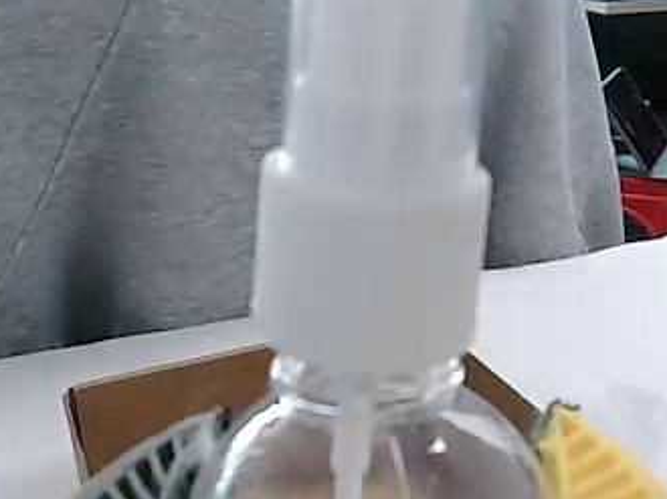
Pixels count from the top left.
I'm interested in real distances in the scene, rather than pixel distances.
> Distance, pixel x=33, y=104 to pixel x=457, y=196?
about 14.9 inches
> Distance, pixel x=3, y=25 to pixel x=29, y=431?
about 7.0 inches
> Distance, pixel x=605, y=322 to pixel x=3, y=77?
about 12.7 inches
